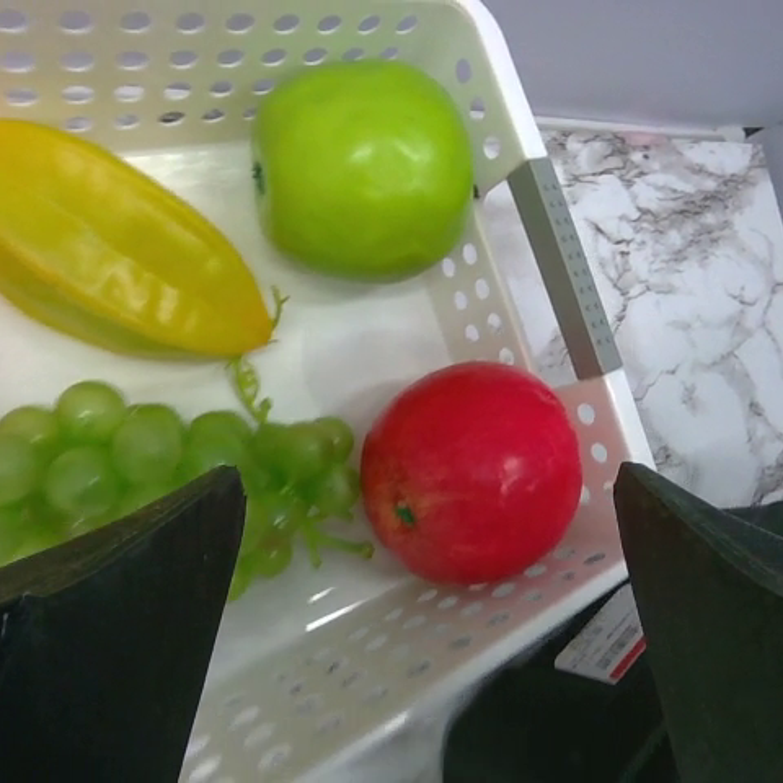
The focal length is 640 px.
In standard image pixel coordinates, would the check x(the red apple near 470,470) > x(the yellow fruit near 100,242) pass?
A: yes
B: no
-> A: yes
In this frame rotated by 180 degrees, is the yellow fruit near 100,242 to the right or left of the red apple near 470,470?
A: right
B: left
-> A: right
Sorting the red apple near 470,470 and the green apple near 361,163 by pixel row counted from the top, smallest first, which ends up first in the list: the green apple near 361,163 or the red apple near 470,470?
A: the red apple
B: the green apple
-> B: the green apple
